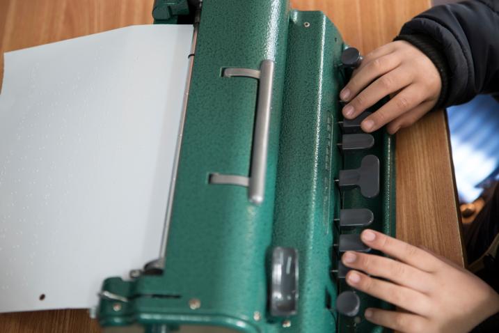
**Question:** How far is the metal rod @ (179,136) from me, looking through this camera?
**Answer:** About 77.0 cm

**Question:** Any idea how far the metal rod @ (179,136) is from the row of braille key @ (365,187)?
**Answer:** About 19.4 cm

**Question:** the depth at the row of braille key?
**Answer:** About 81.5 cm

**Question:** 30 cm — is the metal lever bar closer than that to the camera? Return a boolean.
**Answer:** False

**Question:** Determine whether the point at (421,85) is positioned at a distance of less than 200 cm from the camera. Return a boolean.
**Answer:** True

